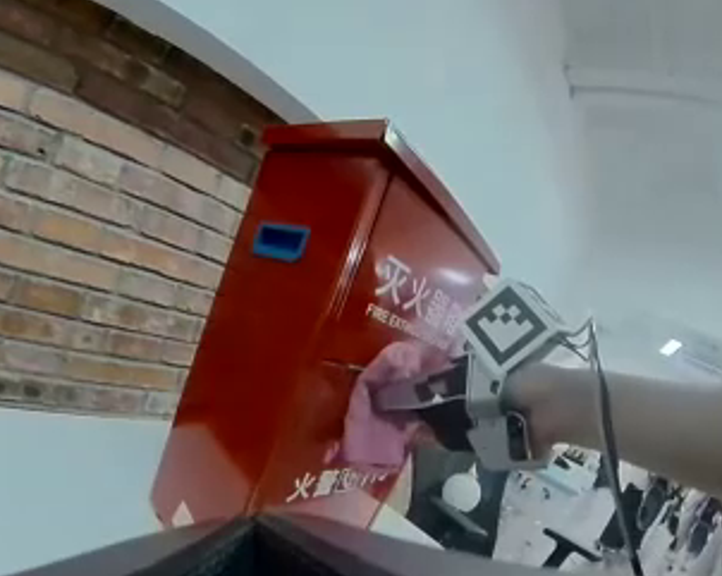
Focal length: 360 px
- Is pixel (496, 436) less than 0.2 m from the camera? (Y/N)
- N
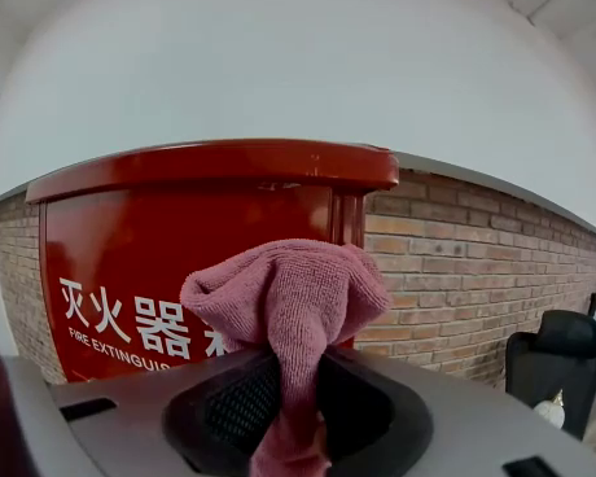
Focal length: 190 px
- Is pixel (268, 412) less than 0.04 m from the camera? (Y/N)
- N
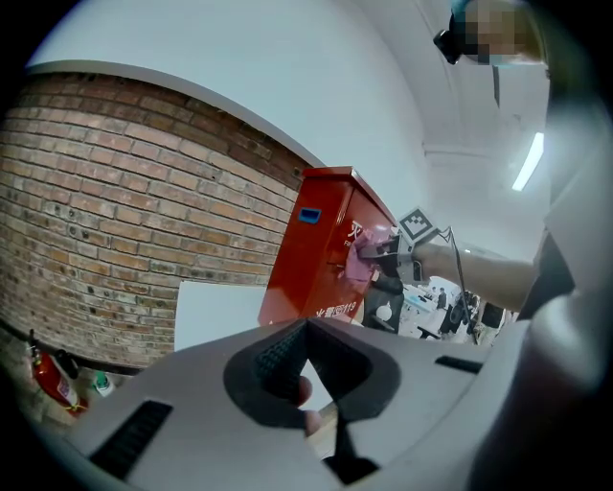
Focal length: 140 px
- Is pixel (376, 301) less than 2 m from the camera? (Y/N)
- Y
